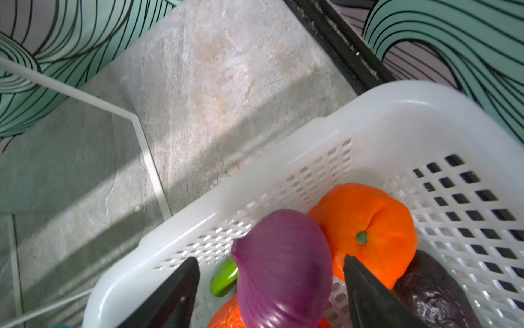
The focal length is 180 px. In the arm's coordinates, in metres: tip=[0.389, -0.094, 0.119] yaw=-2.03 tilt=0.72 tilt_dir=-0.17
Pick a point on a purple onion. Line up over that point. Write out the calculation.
Purple onion: pixel (283, 270)
Where the gripper would land: (269, 264)
Gap right in the picture ~ 0.008 m
Gap up in the picture ~ -0.002 m
Picture right, in the arm's axes = (cos(yaw), sin(yaw)) = (cos(-2.03), sin(-2.03)) = (-0.443, -0.896)
Picture up, in the arm's axes = (-sin(yaw), cos(yaw)) = (0.896, -0.443)
Move = gap right * picture right + gap up * picture up = 0.008 * (-0.443, -0.896) + (-0.002) * (0.896, -0.443) = (-0.005, -0.006) m
Goal = tip + move = (0.389, -0.094) + (-0.005, -0.006) = (0.384, -0.100) m
Length of the move = sqrt((-0.005)**2 + (-0.006)**2) = 0.008 m
Lined up to begin with (within 0.02 m)? 0.008 < 0.02, so yes
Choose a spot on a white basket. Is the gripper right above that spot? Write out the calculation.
White basket: pixel (283, 158)
Where the gripper would land: (269, 264)
Gap right in the picture ~ 0.009 m
Gap up in the picture ~ 0.054 m
Picture right, in the arm's axes = (cos(yaw), sin(yaw)) = (cos(-2.03), sin(-2.03)) = (-0.443, -0.896)
Picture up, in the arm's axes = (-sin(yaw), cos(yaw)) = (0.896, -0.443)
Move = gap right * picture right + gap up * picture up = 0.009 * (-0.443, -0.896) + 0.054 * (0.896, -0.443) = (0.044, -0.032) m
Goal = tip + move = (0.389, -0.094) + (0.044, -0.032) = (0.433, -0.126) m
Length of the move = sqrt(0.044**2 + (-0.032)**2) = 0.054 m
Lined up (within 0.02 m)? 0.054 >= 0.02, so no
